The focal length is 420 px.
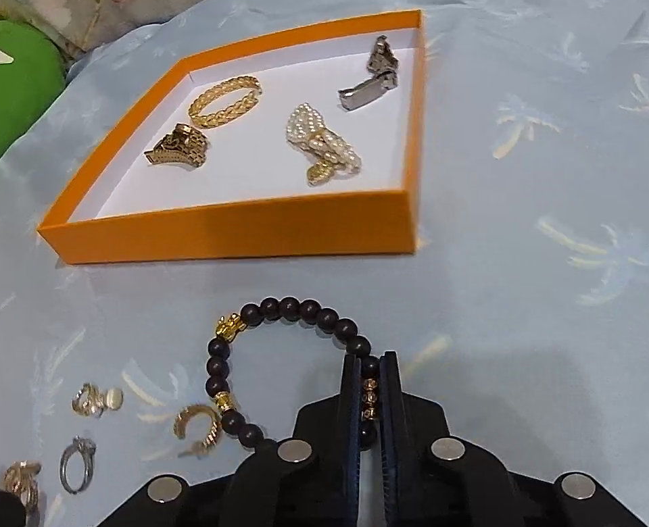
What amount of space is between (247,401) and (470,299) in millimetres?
84

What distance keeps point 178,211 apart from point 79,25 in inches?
23.16

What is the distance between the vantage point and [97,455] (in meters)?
0.136

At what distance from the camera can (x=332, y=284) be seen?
0.521ft

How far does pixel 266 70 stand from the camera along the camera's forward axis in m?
0.313

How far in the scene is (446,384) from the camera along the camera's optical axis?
0.121m

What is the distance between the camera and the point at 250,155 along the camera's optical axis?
23.5 centimetres

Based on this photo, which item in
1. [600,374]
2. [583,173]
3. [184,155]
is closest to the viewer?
[600,374]

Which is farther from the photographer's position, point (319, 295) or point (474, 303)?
point (319, 295)

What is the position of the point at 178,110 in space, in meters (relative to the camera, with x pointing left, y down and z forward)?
(0.123, -0.125, 0.315)

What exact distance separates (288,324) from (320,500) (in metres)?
0.091

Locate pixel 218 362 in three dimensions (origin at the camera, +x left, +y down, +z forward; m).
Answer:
(0.039, 0.035, 0.145)

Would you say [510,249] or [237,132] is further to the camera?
[237,132]

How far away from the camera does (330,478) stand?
2.71 inches

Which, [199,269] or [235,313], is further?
[199,269]

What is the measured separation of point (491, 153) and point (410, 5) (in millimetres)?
232

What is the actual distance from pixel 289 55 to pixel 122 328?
23.9 cm

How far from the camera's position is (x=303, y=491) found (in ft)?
0.220

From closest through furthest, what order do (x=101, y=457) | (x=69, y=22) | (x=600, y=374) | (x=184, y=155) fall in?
(x=600, y=374)
(x=101, y=457)
(x=184, y=155)
(x=69, y=22)

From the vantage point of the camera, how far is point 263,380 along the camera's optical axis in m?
0.140

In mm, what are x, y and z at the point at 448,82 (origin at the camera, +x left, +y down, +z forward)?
(-74, -112, 234)

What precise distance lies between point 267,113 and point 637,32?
0.942 ft

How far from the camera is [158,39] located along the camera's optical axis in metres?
0.439
